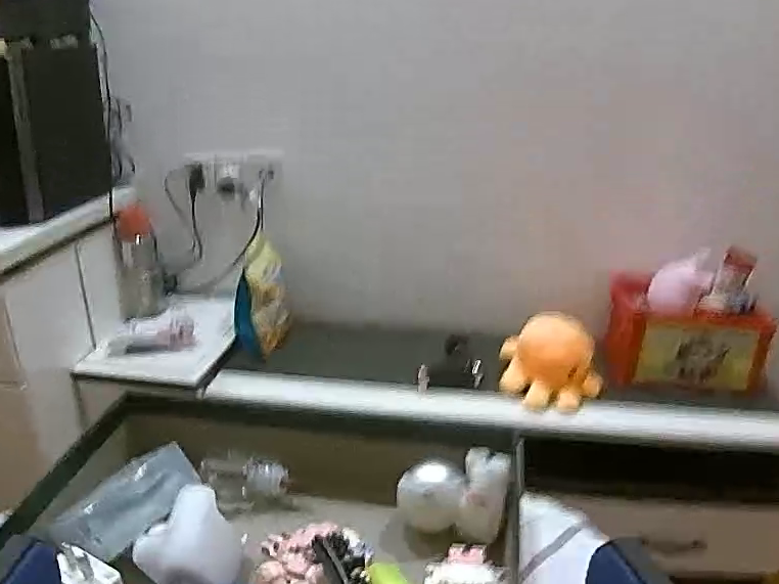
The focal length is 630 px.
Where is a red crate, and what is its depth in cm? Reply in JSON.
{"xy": [720, 353], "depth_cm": 104.1}
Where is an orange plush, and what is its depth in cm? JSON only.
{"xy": [549, 358], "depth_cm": 105.7}
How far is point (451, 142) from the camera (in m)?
1.21
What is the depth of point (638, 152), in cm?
111.6
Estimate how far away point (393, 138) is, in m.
1.24
